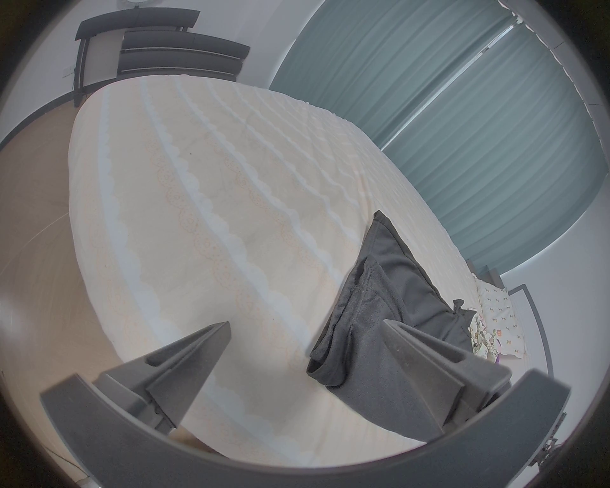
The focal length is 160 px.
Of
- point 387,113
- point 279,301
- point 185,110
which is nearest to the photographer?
point 279,301

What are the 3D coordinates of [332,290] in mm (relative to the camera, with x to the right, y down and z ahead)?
(29, 49, 167)

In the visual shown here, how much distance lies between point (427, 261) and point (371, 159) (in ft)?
1.581

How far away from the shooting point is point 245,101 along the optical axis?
1.016 feet

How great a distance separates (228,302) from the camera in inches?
4.35

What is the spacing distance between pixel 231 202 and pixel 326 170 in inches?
8.53

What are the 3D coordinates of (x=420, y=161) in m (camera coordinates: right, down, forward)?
(1.015, -0.724, 1.167)

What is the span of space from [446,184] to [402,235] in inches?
53.49

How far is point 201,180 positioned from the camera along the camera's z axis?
14.6cm

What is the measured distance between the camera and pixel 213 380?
79 mm

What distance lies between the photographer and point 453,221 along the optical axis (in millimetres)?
1208

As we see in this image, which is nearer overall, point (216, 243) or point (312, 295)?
point (216, 243)

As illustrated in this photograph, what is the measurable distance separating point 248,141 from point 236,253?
19.5 cm

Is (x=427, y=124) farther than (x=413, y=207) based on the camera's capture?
Yes

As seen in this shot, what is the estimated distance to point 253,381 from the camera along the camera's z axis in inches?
3.58

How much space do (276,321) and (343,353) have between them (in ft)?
0.204

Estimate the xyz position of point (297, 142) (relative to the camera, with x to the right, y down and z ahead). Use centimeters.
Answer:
(-1.5, -21.5, 31.4)

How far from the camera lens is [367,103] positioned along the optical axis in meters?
1.160

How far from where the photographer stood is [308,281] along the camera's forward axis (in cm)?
15.8

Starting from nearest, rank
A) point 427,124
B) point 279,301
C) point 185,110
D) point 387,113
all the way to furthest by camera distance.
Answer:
1. point 279,301
2. point 185,110
3. point 427,124
4. point 387,113

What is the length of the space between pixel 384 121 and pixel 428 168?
57.4 cm

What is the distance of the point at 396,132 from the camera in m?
1.159

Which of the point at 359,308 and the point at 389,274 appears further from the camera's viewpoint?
the point at 389,274
